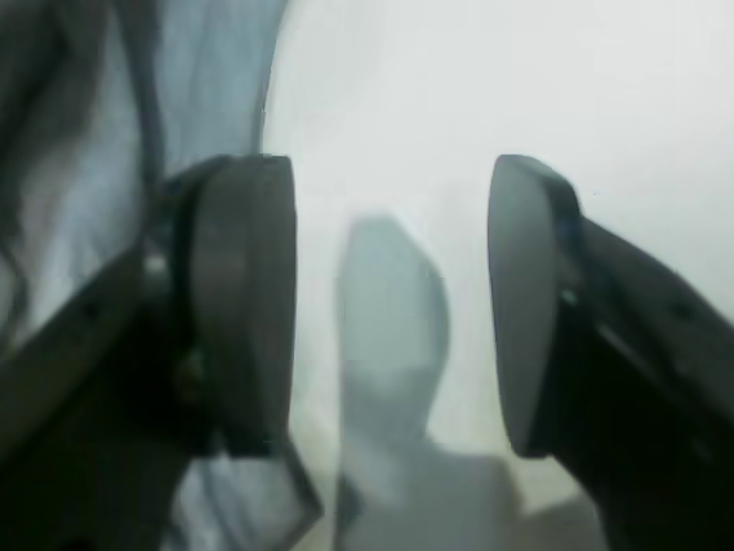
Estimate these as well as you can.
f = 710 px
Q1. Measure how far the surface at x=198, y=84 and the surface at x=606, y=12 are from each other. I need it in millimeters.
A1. 93

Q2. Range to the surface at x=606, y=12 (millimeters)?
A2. 126

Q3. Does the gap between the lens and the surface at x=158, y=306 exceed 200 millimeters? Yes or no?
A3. No

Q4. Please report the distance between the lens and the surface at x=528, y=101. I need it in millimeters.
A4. 135

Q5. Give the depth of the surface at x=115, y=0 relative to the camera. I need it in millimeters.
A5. 172

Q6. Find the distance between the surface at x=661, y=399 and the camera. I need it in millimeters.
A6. 67

